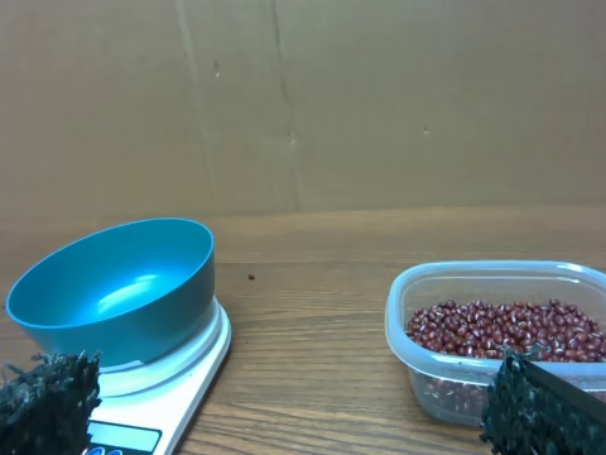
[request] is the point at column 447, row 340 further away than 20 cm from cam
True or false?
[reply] true
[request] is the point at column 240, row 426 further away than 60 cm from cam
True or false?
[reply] false
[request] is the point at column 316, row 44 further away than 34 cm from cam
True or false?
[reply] true
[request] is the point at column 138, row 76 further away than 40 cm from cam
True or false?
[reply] true
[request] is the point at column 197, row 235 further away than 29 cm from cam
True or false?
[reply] true
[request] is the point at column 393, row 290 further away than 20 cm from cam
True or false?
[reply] true
